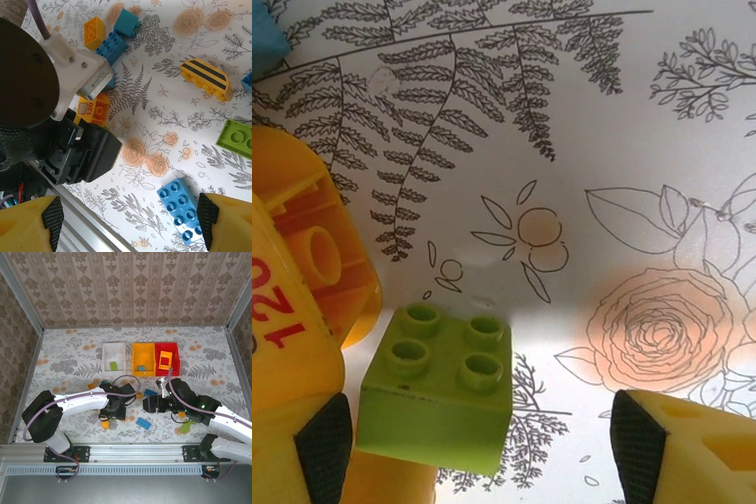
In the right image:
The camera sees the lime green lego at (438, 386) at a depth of 9.1 centimetres.
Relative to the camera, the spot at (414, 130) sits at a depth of 9.8 centimetres.
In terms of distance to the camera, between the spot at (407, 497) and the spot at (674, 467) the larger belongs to the spot at (407, 497).
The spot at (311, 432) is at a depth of 7.2 centimetres.
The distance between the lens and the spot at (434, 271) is 11.2 centimetres.
